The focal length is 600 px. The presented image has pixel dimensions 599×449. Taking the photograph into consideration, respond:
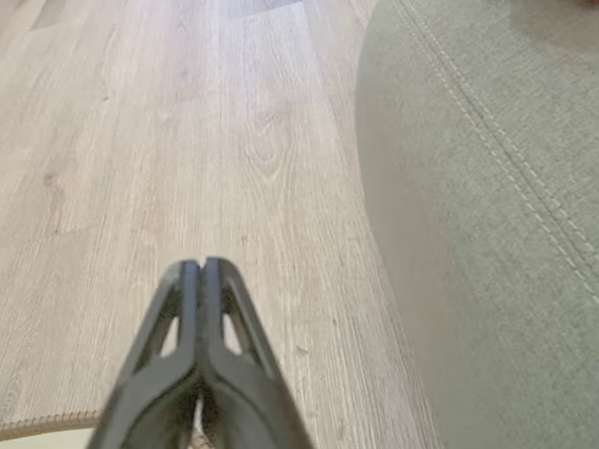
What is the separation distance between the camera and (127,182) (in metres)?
0.951

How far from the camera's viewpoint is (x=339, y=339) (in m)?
0.667

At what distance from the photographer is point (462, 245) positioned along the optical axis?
309 millimetres

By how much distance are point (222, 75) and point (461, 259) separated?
0.914 metres

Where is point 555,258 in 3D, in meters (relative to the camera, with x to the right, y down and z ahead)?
(0.100, 0.013, 0.264)

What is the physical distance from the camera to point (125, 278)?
79.1cm

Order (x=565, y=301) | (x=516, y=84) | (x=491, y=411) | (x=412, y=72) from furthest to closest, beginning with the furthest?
(x=412, y=72) > (x=516, y=84) > (x=491, y=411) > (x=565, y=301)

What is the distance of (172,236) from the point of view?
834 millimetres

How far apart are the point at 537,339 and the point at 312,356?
41.5 centimetres

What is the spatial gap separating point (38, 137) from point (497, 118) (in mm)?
1001

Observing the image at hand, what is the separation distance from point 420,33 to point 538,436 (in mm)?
261

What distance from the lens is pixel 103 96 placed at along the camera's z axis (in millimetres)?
1179

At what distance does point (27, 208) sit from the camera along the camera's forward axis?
3.128 ft

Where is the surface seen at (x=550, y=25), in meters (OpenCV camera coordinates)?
(0.133, -0.107, 0.348)

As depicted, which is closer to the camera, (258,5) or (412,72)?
(412,72)

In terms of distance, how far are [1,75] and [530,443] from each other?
1457 mm

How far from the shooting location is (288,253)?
0.772 m

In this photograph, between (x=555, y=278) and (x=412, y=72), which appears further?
(x=412, y=72)

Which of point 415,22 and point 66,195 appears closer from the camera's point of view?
point 415,22

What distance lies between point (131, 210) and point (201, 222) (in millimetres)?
129

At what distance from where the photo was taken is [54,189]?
3.203ft

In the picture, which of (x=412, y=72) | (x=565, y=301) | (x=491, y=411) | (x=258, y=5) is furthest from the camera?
(x=258, y=5)

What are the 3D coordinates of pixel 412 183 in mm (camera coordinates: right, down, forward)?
(64, -23, 368)
